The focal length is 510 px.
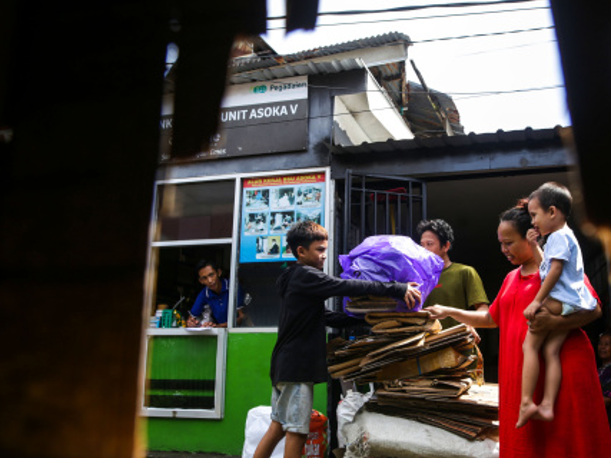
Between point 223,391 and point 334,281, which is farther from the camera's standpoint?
point 223,391

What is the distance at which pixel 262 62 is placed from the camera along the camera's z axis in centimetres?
778

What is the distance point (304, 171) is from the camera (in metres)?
6.55

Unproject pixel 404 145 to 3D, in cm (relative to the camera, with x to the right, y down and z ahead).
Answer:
(117, -99, 602)

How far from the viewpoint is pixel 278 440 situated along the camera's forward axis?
394 centimetres

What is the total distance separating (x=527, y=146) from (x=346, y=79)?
2.50 metres

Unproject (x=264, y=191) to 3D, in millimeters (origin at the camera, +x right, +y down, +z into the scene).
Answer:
(-522, -485, 6753)

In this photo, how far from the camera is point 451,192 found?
7.97 metres

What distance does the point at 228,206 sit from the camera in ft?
22.9

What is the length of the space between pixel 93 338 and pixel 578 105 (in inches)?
54.2

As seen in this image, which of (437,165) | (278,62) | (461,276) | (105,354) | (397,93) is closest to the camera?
(105,354)

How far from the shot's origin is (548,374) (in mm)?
2593

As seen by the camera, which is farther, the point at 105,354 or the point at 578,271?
the point at 578,271

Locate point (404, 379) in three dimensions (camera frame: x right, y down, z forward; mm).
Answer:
(774, 1184, 3897)

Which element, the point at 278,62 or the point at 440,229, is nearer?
the point at 440,229

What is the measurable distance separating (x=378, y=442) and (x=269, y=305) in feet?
9.89

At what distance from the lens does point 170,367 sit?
21.7 feet

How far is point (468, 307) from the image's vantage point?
15.3 ft

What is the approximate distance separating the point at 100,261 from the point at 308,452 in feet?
12.5

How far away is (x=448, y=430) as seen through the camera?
11.5 ft

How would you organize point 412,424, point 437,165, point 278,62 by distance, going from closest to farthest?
point 412,424 → point 437,165 → point 278,62

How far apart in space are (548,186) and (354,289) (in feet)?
5.29

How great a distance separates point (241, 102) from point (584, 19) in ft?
20.6
